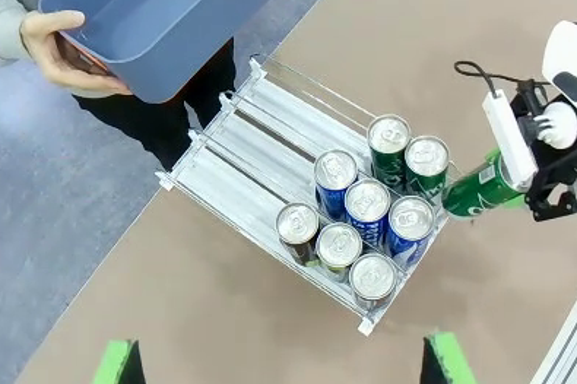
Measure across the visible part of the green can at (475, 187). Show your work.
True size ≈ 4.5 cm
Endpoints: (467, 174), (489, 208)
Size in the image = √((489 - 467)² + (208 - 174)²) = 40 px
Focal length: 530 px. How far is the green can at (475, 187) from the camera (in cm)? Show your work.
Distance = focal length · true size / size in the image = 530 · 4.5 / 40 = 59.6 cm
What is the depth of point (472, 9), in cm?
82.1
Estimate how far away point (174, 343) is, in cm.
69.9
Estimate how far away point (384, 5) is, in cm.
84.9
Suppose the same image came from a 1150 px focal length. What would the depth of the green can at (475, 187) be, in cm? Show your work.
Distance = focal length · true size / size in the image = 1150 · 4.5 / 40 = 129.4 cm
